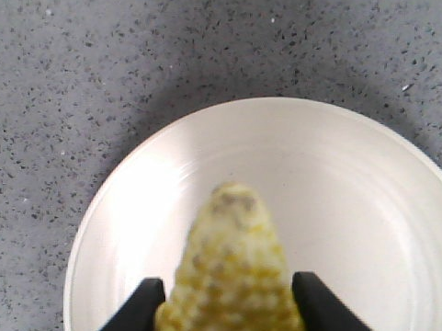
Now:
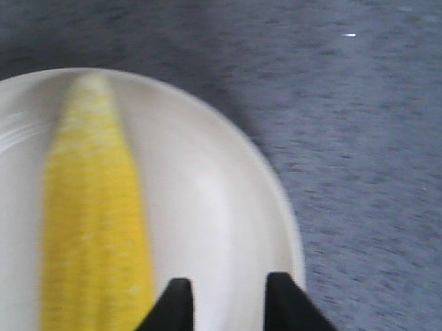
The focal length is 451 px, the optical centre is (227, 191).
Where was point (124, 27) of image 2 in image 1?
[301, 52]
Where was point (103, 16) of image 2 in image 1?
[282, 43]
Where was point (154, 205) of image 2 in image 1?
[325, 225]
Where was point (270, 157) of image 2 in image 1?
out of view
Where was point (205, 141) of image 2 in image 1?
[382, 163]
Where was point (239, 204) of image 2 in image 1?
[415, 229]
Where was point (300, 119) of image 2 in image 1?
out of view
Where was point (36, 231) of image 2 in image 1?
hidden
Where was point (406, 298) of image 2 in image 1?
out of view
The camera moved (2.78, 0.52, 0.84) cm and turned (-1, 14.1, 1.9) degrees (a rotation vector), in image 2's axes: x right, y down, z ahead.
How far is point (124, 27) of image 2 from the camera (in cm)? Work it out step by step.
In image 1: (301, 52)
Lens distortion: small
Corrected for the turn = (301, 52) rotated by (1, -14.1, -1.9) degrees = (185, 44)
Parallax in x = 185 - 124 = 61 px
Pixels from centre = 185 - 227 = -42 px
Depth = (focal length × move right - pixels from centre × move ahead) / parallax = (451 × 2.78 - (-42) × 0.84) / 61 = (1253.78 - (-35.28)) / 61 = 1289.06 / 61 = 21.1 cm
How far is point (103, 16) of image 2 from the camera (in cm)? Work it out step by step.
In image 1: (282, 43)
Lens distortion: small
Corrected for the turn = (282, 43) rotated by (1, -14.1, -1.9) degrees = (165, 34)
Parallax in x = 165 - 103 = 62 px
Pixels from centre = 165 - 227 = -62 px
Depth = (focal length × move right - pixels from centre × move ahead) / parallax = (451 × 2.78 - (-62) × 0.84) / 62 = (1253.78 - (-52.08)) / 62 = 1305.86 / 62 = 21.1 cm
